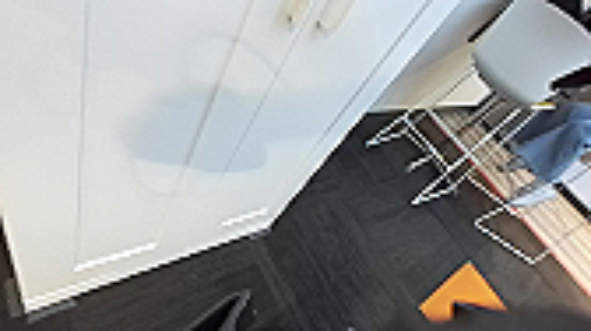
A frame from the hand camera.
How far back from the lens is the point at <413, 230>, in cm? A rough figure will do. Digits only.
179
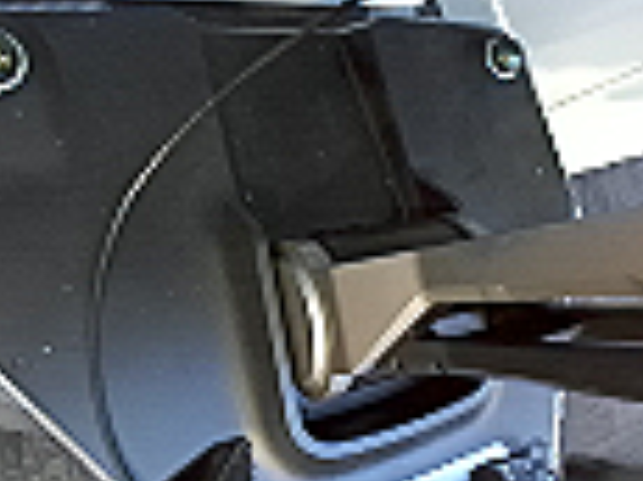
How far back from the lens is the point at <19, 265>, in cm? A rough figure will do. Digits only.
36
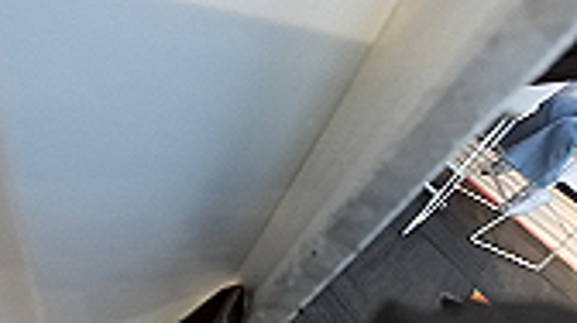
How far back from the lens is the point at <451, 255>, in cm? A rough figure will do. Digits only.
173
